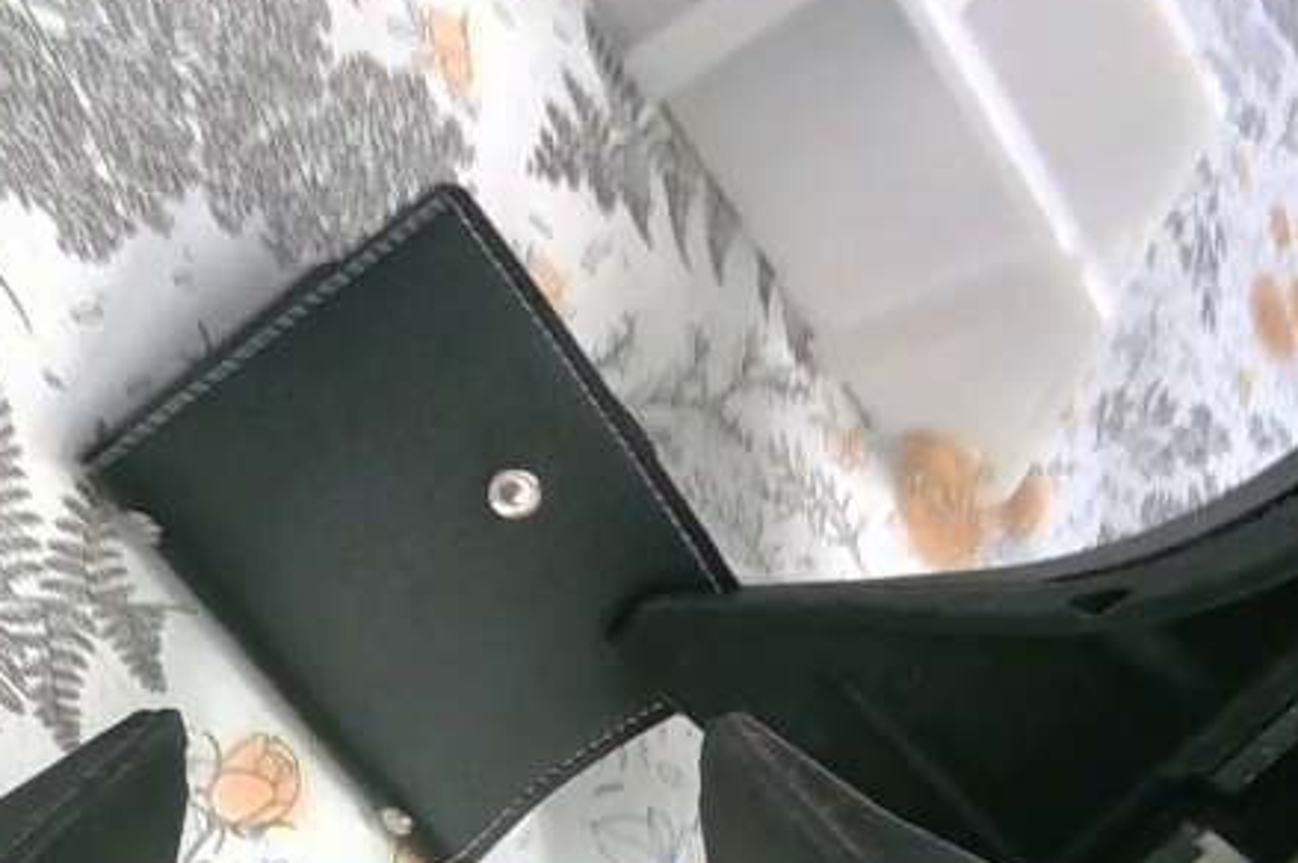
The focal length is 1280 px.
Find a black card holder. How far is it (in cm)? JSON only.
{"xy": [391, 480], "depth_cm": 22.3}
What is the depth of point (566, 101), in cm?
31.1
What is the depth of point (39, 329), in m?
0.23
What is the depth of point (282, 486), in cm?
21.9
